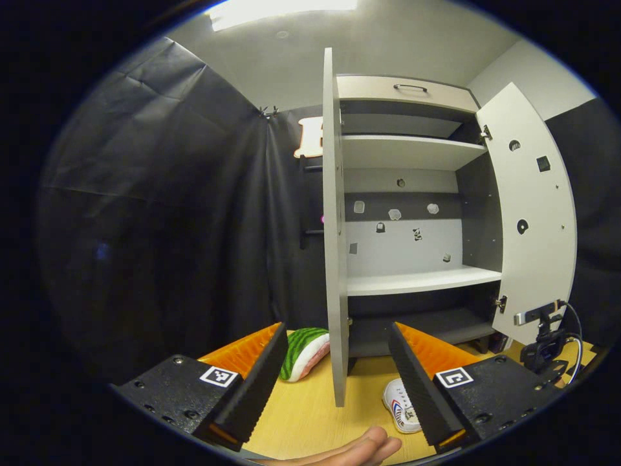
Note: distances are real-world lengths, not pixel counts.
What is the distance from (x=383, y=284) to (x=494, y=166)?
49.7 centimetres

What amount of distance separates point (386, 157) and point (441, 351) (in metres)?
0.63

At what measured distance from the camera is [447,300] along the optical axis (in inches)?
24.52

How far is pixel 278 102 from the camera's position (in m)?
1.06

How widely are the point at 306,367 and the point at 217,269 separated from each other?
1.675 feet

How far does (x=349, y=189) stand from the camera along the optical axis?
69.7cm

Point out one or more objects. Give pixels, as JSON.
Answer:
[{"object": "shoe", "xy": [402, 405]}]

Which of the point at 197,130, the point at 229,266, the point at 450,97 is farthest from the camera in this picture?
the point at 229,266

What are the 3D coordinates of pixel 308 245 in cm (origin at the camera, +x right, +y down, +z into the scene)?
(-1.1, 6.7, 96.8)

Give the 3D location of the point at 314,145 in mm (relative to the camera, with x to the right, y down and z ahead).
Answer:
(6, -508, 972)

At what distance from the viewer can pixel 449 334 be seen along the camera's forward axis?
0.42 m

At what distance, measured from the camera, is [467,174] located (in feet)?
1.75

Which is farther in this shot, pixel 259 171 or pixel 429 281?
pixel 259 171

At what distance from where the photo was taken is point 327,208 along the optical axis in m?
0.23

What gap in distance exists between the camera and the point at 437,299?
2.066ft

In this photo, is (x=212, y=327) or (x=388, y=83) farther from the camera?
(x=212, y=327)

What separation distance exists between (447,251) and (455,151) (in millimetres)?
411

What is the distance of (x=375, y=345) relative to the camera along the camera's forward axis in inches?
18.52
